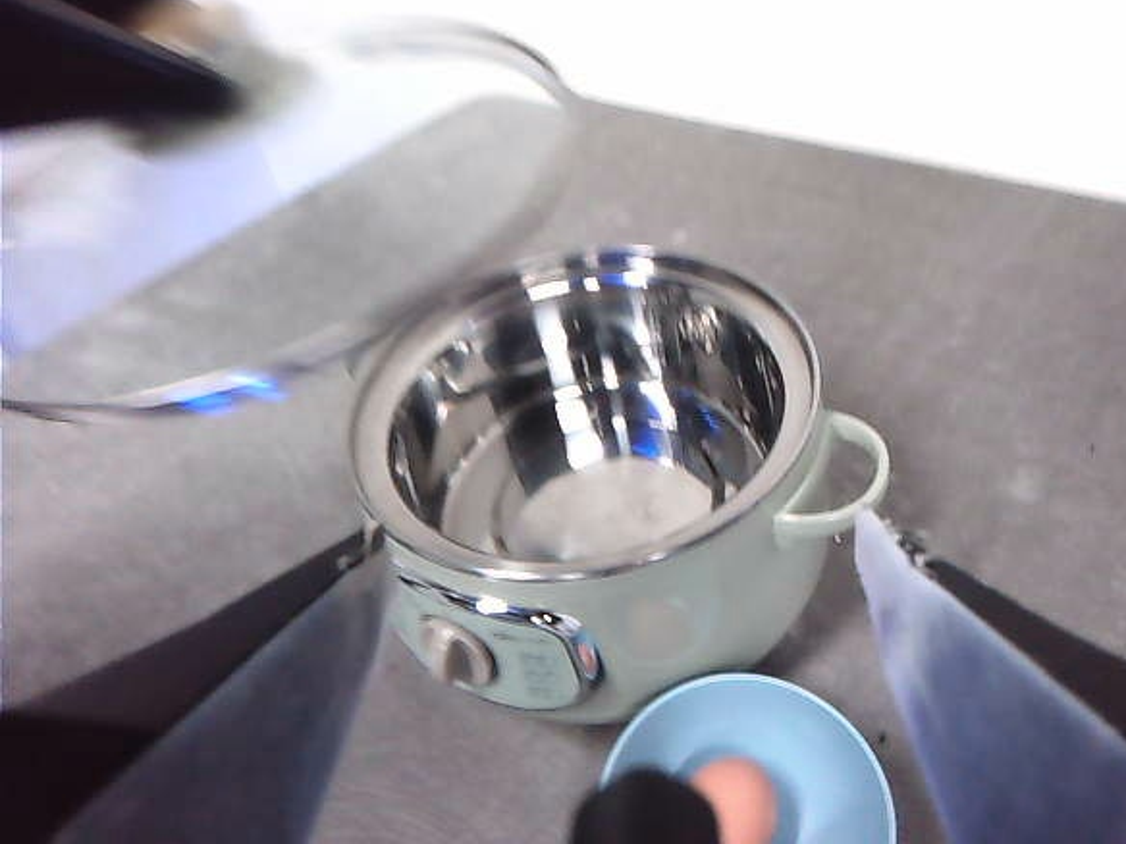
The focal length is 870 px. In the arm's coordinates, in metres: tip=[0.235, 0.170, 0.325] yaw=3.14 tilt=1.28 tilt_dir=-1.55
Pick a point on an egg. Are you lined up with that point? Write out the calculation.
Egg: at (735, 796)
Going straight down, the gripper lands: below the picture
Error right in the picture: about 0.024 m
Error up in the picture: about 0.096 m
Picture right, in the arm's axes = (cos(yaw), sin(yaw)) = (cos(3.14), sin(3.14)) = (-1.000, 0.002)
Picture up, in the arm's axes = (-sin(yaw), cos(yaw)) = (-0.002, -1.000)
Move = error right * picture right + error up * picture up = 0.024 * (-1.000, 0.002) + 0.096 * (-0.002, -1.000) = (-0.024, -0.096) m
Goal = tip + move = (0.235, 0.170) + (-0.024, -0.096) = (0.211, 0.074) m
Distance to move = sqrt((-0.024)^2 + (-0.096)^2) = 0.099 m
Lined up (within 0.02 m)? 0.099 >= 0.02, so no
